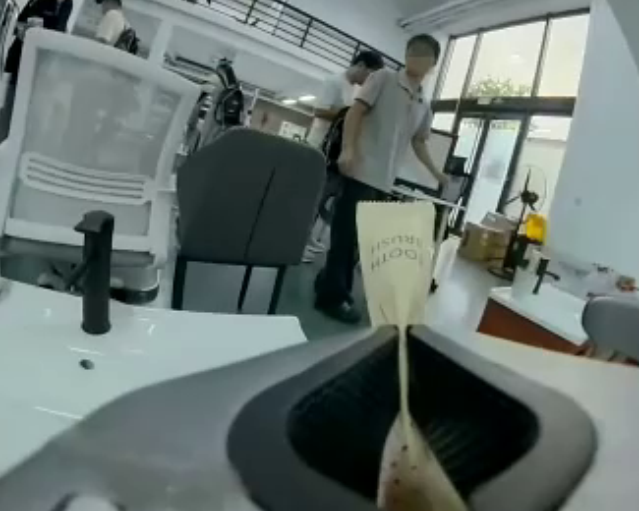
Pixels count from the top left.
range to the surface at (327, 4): 15.0 feet
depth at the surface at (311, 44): 16.2 feet
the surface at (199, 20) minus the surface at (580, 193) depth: 5.0 feet
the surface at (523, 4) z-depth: 9.4 feet
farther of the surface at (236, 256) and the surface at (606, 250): The surface at (606, 250)
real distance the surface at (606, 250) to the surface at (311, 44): 19.9 feet
